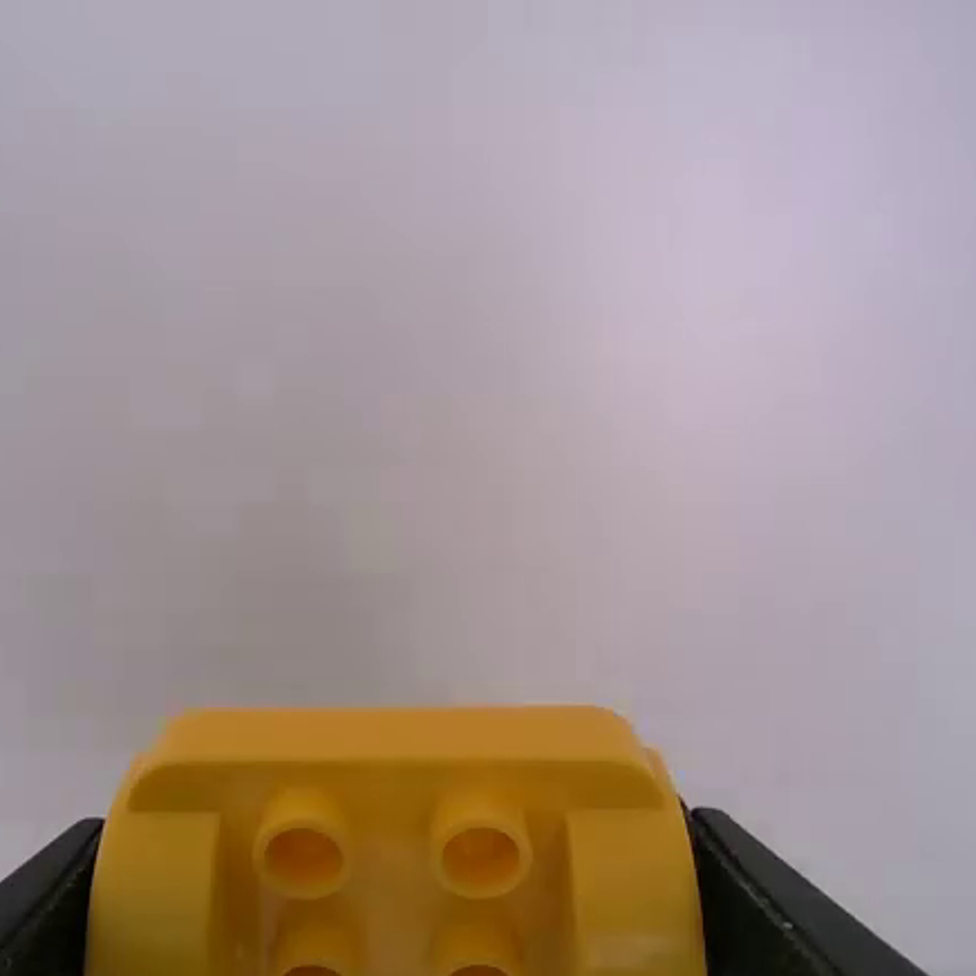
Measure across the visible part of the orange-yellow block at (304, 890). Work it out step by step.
Physical span ≈ 5.7 cm
Endpoints: (92, 890), (697, 890)
Span in pixels = 697 − 92 = 605 px
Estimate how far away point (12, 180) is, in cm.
20.2
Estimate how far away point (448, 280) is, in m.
0.197
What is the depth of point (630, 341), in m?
0.196
